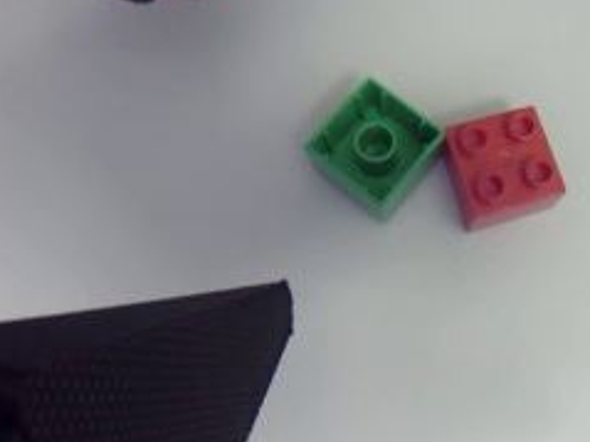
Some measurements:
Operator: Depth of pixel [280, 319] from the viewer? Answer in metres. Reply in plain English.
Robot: Pixel [280, 319] sits 0.117 metres from the camera.
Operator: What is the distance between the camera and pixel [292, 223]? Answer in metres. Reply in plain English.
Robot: The distance between the lens and pixel [292, 223] is 0.192 metres.
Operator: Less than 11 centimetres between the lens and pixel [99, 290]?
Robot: no
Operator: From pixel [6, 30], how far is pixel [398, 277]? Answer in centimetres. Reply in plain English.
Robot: The distance from pixel [6, 30] to pixel [398, 277] is 22.1 centimetres.
